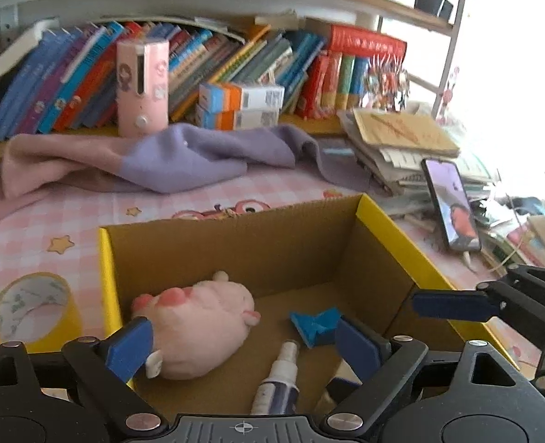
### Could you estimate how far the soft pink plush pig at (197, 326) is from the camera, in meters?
Roughly 0.234 metres.

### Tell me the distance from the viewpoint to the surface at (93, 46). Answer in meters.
The depth is 0.460 metres.

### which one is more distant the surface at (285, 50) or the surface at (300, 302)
The surface at (285, 50) is deeper.

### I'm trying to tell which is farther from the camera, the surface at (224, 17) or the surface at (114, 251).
The surface at (224, 17) is further.

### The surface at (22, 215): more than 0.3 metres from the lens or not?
Yep

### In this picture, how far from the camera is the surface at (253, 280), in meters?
Somewhere near 0.324 metres.

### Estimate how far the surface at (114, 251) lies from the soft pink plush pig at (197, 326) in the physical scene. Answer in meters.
Just about 0.085 metres.

